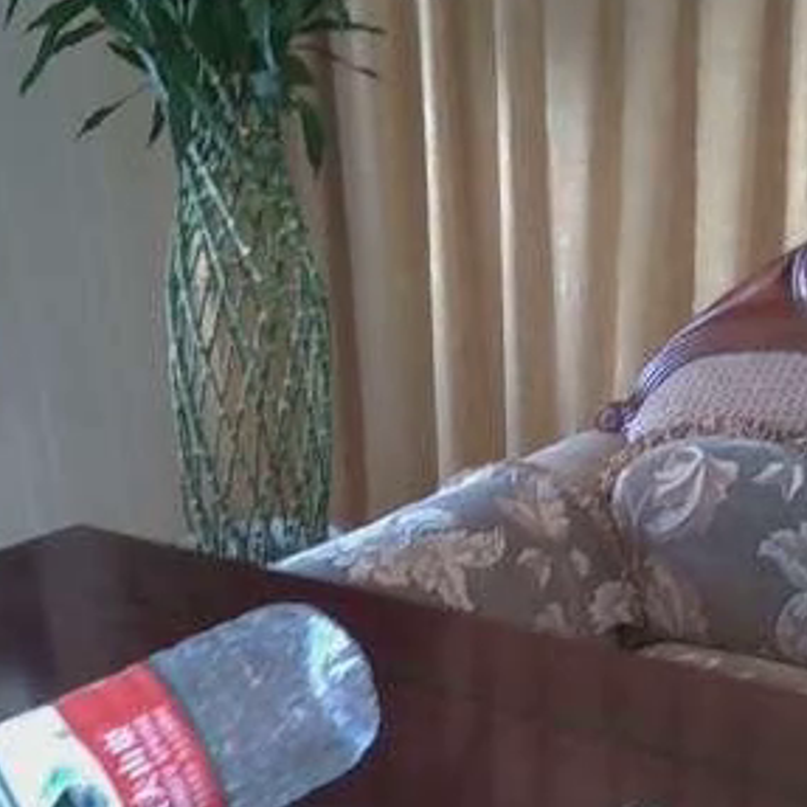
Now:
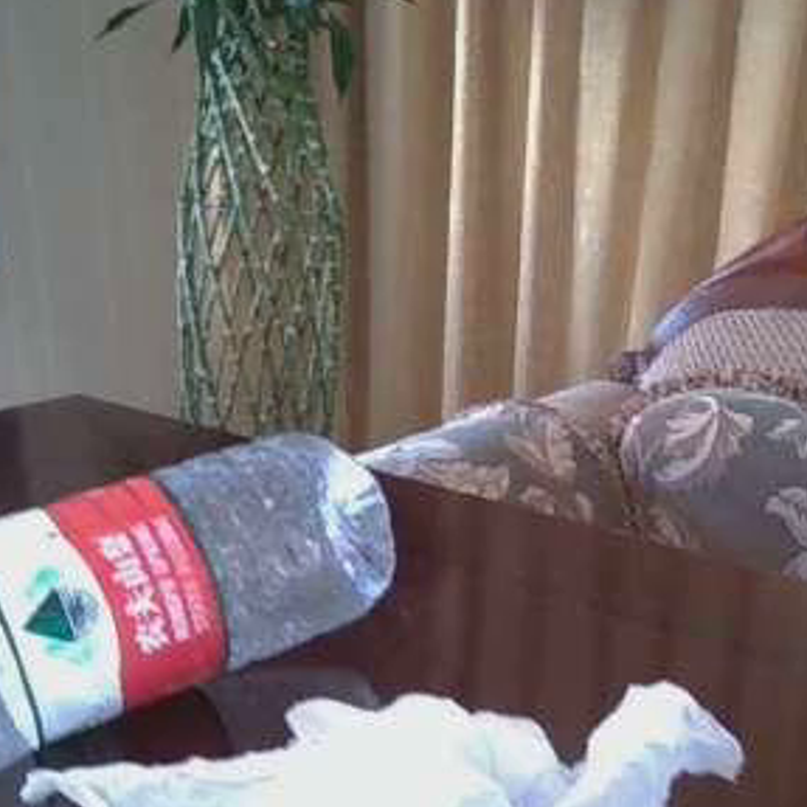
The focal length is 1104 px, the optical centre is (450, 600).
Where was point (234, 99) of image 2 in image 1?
[212, 187]
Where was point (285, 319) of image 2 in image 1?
[276, 393]
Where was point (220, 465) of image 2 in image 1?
[210, 646]
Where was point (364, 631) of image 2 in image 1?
[359, 773]
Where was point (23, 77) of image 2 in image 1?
[8, 176]
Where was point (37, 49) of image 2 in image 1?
[19, 148]
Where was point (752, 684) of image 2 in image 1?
[719, 804]
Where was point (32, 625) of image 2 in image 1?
out of view
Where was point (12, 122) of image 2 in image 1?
out of view
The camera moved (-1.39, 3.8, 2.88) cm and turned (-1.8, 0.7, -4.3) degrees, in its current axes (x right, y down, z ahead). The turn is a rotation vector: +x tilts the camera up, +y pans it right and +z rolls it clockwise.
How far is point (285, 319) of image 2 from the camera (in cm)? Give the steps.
Match in image 1: (276, 393)
Lens distortion: small
Without the rotation = (276, 393) rotated by (1.8, -0.7, 4.3) degrees = (278, 343)
Parallax in y = 343 − 319 = 24 px
Pixels from centre = 343 − 600 = -257 px
Depth = (focal length × move down − pixels from centre × move ahead) / parallax = (1104 × 3.8 − (-257) × 2.88) / 24 = (4195.2 − (-740.16)) / 24 = 4935.36 / 24 = 205.6 cm
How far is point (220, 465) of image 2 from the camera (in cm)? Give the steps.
Match in image 1: (210, 646)
Lens distortion: small
Without the rotation = (210, 646) rotated by (1.8, -0.7, 4.3) degrees = (195, 593)
Parallax in y = 593 − 465 = 128 px
Pixels from centre = 593 − 600 = -7 px
Depth = (focal length × move down − pixels from centre × move ahead) / parallax = (1104 × 3.8 − (-7) × 2.88) / 128 = (4195.2 − (-20.16)) / 128 = 4215.36 / 128 = 32.9 cm
